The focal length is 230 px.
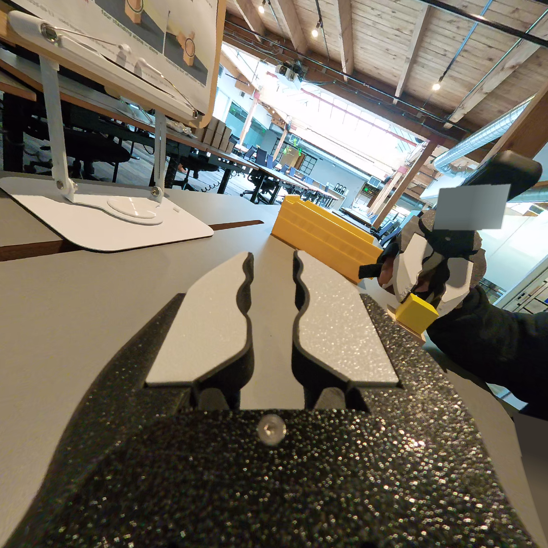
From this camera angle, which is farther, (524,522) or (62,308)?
(524,522)

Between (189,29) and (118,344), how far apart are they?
16.77 inches

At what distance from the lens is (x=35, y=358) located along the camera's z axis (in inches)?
5.43

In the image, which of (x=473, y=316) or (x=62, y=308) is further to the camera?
(x=473, y=316)

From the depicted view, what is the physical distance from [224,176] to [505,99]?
176.65 inches

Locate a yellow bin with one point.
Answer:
(320,237)

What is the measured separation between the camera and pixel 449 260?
0.255 meters

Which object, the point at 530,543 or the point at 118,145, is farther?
the point at 118,145

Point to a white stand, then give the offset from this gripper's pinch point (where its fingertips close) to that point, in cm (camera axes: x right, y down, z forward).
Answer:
(118,219), offset (-20.6, -6.3, 16.1)

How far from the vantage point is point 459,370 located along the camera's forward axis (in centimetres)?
42.4

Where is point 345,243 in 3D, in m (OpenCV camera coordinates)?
(0.173, -0.074, 0.557)

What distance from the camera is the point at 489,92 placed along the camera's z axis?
3359mm

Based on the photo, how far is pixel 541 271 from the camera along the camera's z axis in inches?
97.61

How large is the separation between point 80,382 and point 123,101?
6.641 ft

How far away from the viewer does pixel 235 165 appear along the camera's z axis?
2.829 metres

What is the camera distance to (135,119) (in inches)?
56.73

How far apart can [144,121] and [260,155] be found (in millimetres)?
3326

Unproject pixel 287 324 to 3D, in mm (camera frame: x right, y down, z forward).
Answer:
(18, 64, 292)

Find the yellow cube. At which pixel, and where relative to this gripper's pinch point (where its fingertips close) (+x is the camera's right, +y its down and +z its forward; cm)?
[416,311], offset (13.3, 4.4, 6.9)

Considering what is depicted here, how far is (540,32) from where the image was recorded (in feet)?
7.804
